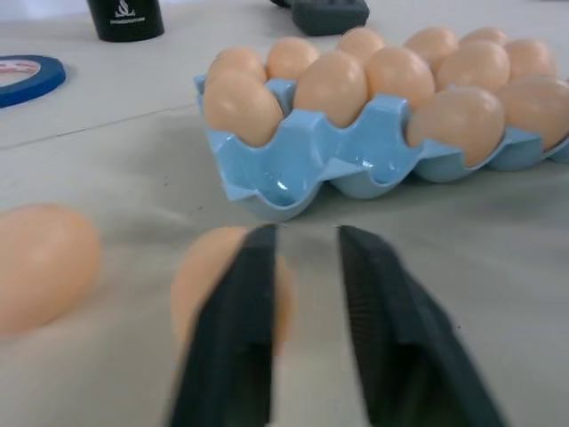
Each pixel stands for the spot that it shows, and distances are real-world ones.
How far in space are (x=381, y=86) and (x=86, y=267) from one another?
16.4cm

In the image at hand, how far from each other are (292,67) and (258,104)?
5.2 cm

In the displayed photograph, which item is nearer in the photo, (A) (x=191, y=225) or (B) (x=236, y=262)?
(B) (x=236, y=262)

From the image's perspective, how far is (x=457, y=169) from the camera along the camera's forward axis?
170mm

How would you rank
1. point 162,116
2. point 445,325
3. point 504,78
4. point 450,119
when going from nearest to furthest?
point 445,325, point 450,119, point 504,78, point 162,116

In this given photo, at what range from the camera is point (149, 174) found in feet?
0.660

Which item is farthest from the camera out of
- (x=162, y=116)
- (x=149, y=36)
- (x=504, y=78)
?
(x=149, y=36)

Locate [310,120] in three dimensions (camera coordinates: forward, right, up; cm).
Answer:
(17.0, 1.5, 4.6)

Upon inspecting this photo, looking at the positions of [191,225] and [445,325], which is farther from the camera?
[191,225]

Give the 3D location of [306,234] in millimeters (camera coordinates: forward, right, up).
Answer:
(162, 12, -9)

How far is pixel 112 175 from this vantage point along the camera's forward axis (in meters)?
0.201

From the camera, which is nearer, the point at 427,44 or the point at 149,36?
the point at 427,44

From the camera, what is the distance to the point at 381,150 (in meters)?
0.174

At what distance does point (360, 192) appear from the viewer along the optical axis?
0.549 feet

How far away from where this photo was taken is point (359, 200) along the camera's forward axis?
180 millimetres

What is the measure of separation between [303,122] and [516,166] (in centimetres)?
12.3

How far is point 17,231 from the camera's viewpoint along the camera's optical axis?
4.32 inches

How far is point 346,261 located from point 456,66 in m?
0.181

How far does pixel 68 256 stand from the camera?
0.389ft

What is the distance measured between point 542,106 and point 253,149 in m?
0.152

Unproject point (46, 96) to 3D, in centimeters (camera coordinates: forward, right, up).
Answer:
(29.3, -19.8, 10.1)

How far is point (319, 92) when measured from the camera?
0.181 metres

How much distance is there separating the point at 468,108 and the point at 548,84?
60 millimetres
